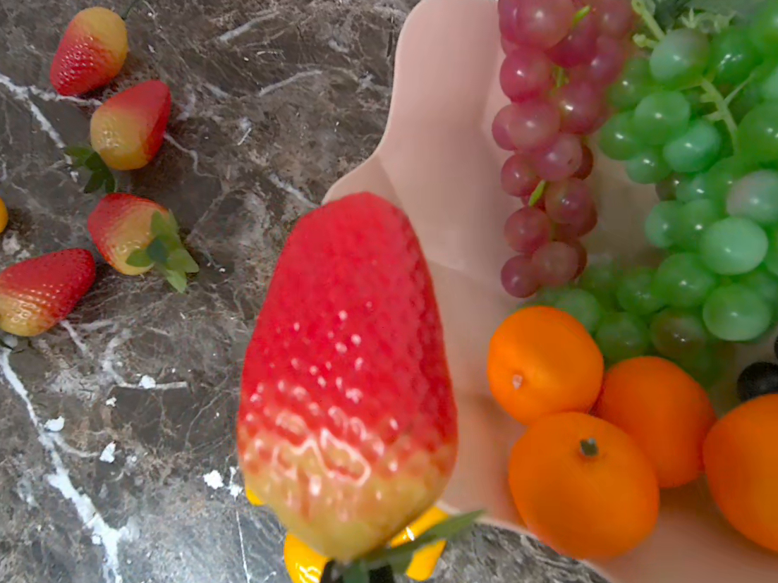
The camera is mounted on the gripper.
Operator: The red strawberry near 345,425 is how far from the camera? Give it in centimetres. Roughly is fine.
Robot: 7 cm from the camera.
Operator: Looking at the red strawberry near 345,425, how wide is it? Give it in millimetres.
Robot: Roughly 34 mm.
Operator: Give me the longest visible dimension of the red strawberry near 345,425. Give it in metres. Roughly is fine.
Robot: 0.06 m end to end.
